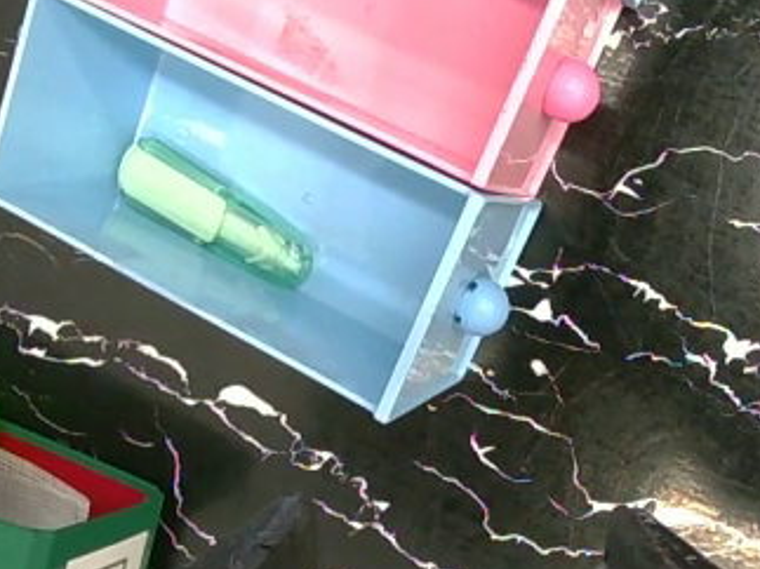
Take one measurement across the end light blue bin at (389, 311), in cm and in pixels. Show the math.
Physical size ≈ 18.1 cm
Edge pixels: (3, 110), (496, 328)
Size in the image = sqrt((496 - 3)^2 + (328 - 110)^2) = 539 px
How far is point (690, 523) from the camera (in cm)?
33.4
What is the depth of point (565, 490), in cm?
34.4
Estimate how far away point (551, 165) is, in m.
0.330
